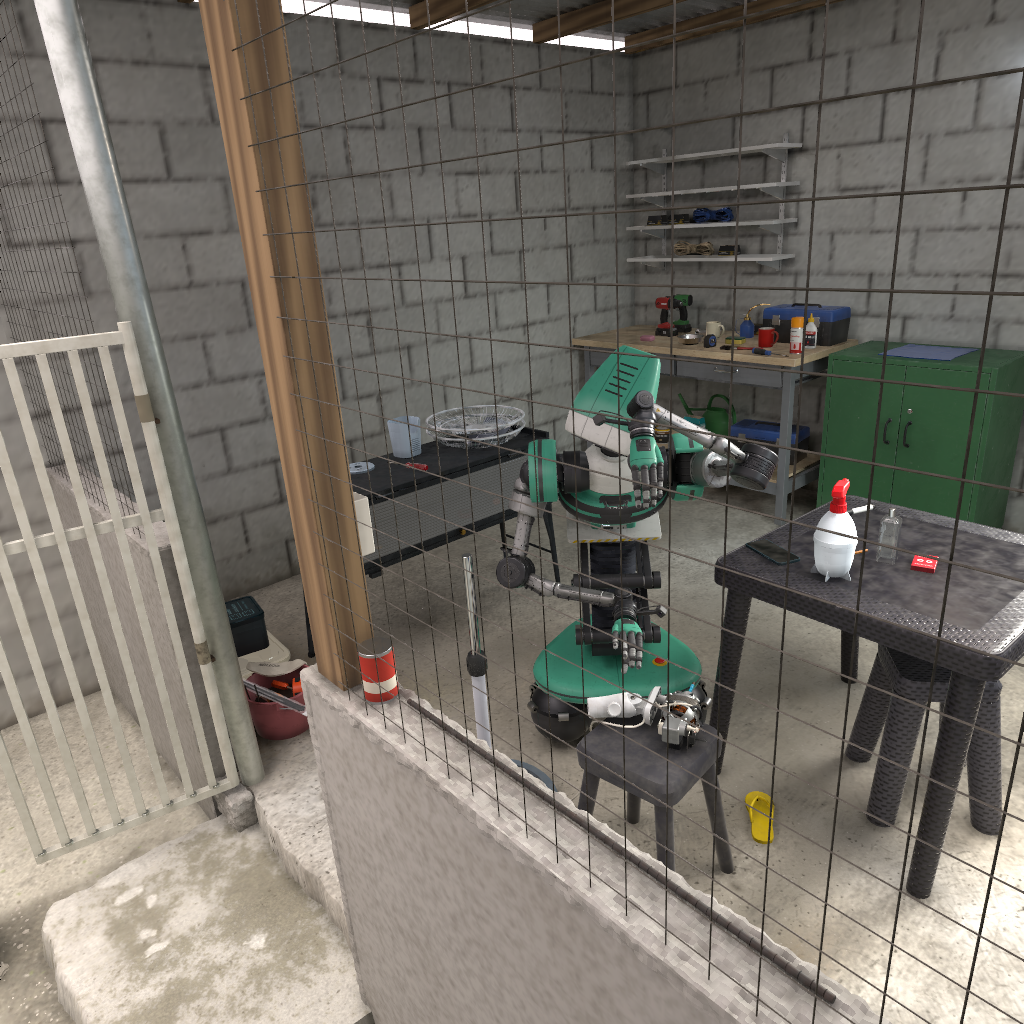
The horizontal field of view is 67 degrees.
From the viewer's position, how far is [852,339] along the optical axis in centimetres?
413.5

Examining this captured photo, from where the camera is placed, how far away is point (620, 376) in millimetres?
2039

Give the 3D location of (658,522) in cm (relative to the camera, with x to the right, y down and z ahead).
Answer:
(45.1, 3.2, 237.7)

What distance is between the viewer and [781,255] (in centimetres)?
418.2

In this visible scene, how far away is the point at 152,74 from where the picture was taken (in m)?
3.00

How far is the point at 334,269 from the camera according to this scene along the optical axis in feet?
12.10

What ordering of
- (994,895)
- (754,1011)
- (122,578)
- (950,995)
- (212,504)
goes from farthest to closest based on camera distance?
(212,504) > (122,578) > (994,895) > (950,995) > (754,1011)

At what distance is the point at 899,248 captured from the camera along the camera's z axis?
151.50 inches

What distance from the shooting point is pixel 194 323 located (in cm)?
331.7

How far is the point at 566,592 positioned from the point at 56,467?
2.08 m

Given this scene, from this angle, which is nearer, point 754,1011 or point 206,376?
point 754,1011

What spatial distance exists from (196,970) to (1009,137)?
14.218 ft

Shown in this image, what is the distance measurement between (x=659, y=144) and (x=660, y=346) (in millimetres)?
1358

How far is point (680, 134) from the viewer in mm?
4562

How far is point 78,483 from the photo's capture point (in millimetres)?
1939

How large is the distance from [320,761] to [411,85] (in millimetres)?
3356

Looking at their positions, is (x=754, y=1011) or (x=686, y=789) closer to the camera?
(x=754, y=1011)

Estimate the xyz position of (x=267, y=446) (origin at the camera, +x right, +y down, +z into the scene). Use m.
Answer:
(-1.161, -0.311, 3.668)

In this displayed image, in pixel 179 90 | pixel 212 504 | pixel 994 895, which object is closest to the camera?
pixel 994 895

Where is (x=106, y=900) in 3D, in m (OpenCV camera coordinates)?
(-1.148, 1.100, 2.187)

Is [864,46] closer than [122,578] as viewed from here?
No

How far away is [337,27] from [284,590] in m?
2.58

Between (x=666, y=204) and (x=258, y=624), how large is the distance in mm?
3540
